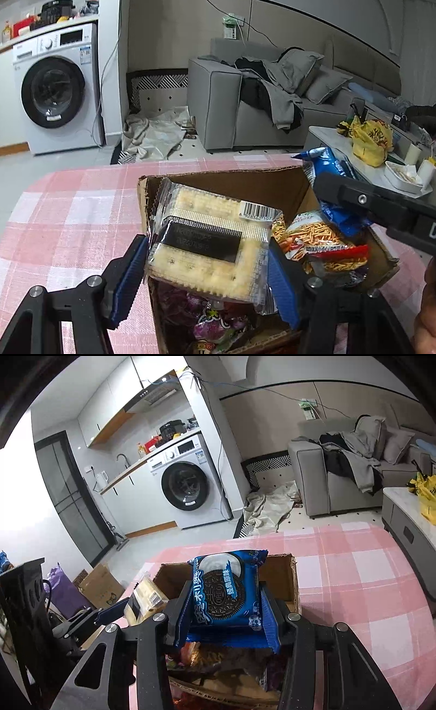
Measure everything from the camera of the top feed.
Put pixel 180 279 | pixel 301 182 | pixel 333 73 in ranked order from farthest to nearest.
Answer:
pixel 333 73, pixel 301 182, pixel 180 279

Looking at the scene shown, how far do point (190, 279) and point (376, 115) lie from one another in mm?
2278

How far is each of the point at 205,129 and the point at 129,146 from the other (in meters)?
0.579

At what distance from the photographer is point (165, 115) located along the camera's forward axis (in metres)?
2.217

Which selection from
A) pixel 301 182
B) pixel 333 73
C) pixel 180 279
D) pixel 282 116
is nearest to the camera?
pixel 180 279

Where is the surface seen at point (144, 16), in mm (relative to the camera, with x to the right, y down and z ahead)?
(-792, -1787, 1779)

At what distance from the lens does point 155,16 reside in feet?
5.926

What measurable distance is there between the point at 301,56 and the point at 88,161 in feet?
7.136

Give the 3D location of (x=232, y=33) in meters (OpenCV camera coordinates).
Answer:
(0.182, -1.653, 2.056)

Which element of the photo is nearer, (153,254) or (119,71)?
(153,254)

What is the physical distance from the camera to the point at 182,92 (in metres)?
2.309

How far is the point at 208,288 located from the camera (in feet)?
0.349

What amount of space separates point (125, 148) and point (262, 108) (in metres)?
0.979

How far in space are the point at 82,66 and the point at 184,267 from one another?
1.732 metres

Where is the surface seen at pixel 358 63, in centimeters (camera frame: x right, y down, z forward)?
(226.1, -180.4, 249.3)

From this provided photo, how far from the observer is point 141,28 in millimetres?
1854

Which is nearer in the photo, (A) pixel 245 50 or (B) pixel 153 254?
(B) pixel 153 254

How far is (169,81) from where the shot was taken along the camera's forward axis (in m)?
2.216

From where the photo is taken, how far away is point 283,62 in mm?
1861

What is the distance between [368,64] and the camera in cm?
252.5

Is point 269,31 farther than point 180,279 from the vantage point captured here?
Yes

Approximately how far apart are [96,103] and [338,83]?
2.345m

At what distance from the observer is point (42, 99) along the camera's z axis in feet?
4.130
